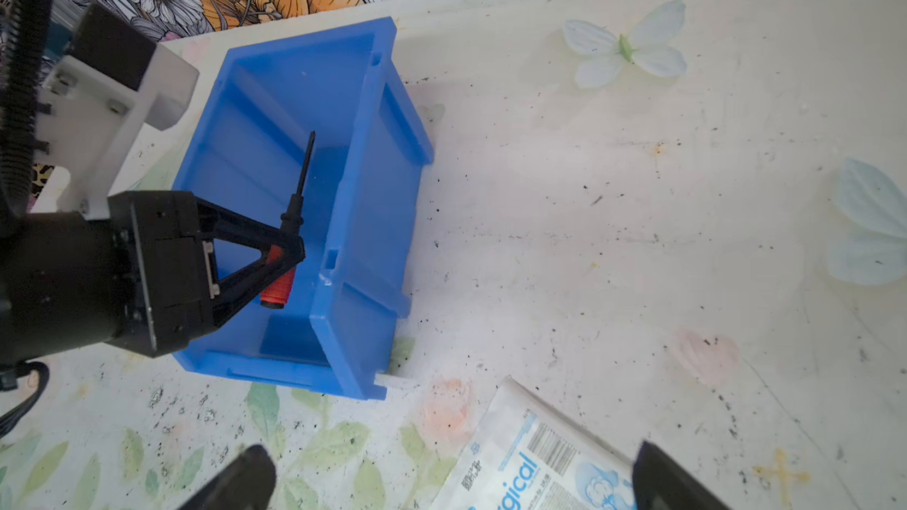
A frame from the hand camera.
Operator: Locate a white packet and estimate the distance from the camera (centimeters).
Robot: (x=526, y=492), 23 centimeters
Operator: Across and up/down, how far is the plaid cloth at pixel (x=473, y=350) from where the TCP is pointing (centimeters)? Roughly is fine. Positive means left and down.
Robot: Not in view
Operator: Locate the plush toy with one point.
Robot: No plush toy in this image
